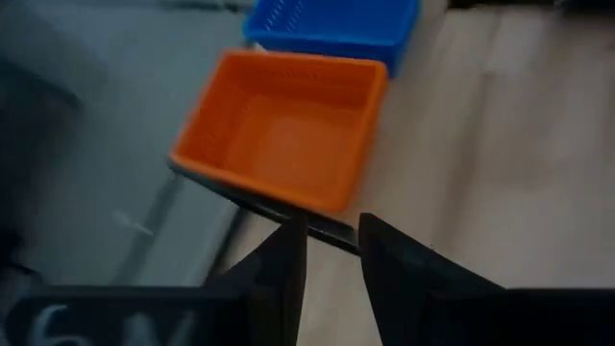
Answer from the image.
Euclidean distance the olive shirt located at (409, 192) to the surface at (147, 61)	not in view
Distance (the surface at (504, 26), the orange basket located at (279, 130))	1.2 feet
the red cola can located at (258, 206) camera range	not in frame
